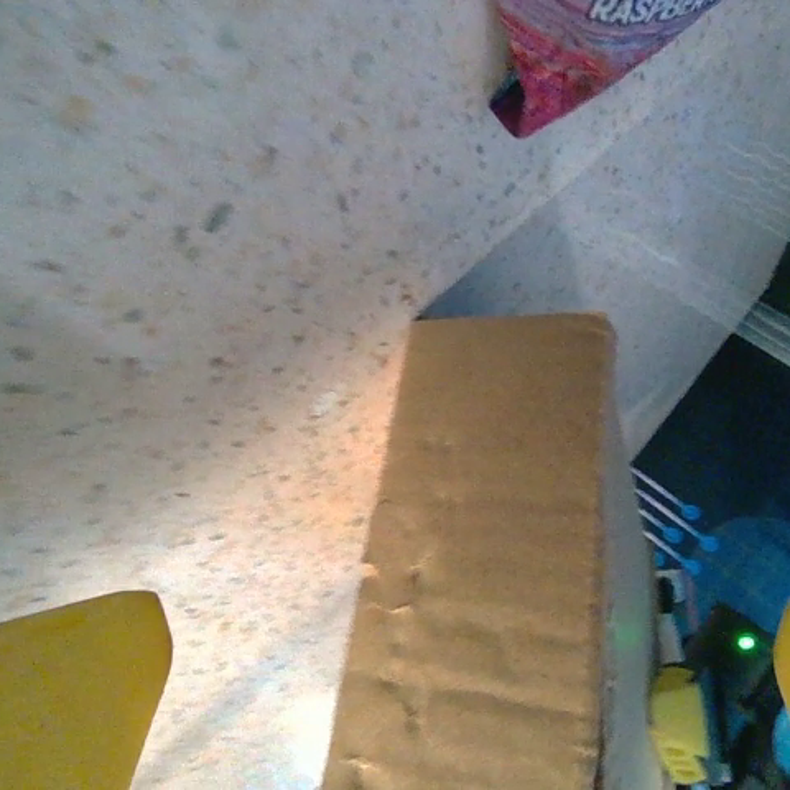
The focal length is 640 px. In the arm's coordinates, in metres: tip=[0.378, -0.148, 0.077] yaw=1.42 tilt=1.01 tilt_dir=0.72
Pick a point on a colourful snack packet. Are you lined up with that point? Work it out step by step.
Colourful snack packet: pixel (571, 48)
Where the gripper would land if lowered straight down: (189, 381)
Error right in the image ≈ 0.084 m
Error up in the image ≈ 0.030 m
Image right, in the arm's axes = (cos(yaw), sin(yaw)) = (cos(1.42), sin(1.42)) = (0.150, 0.989)
Image up, in the arm's axes = (-sin(yaw), cos(yaw)) = (-0.989, 0.150)
Move = error right · image right + error up · image up = 0.084 · (0.150, 0.989) + 0.030 · (-0.989, 0.150) = (-0.017, 0.088) m
Goal = tip + move = (0.378, -0.148) + (-0.017, 0.088) = (0.361, -0.060) m
Length of the move = √((-0.017)² + 0.088²) = 0.090 m
Lined up (within 0.02 m)? 0.090 ≥ 0.02, so no
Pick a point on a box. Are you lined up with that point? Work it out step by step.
Box: pixel (499, 665)
Where the gripper would land if lowered straight down: (189, 381)
Error right in the image ≈ 0.002 m
Error up in the image ≈ -0.027 m
Image right, in the arm's axes = (cos(yaw), sin(yaw)) = (cos(1.42), sin(1.42)) = (0.150, 0.989)
Image up, in the arm's axes = (-sin(yaw), cos(yaw)) = (-0.989, 0.150)
Move = error right · image right + error up · image up = 0.002 · (0.150, 0.989) + (-0.027) · (-0.989, 0.150) = (0.027, -0.002) m
Goal = tip + move = (0.378, -0.148) + (0.027, -0.002) = (0.405, -0.150) m
Length of the move = √(0.027² + (-0.002)²) = 0.027 m
Lined up (within 0.02 m)? 0.027 ≥ 0.02, so no
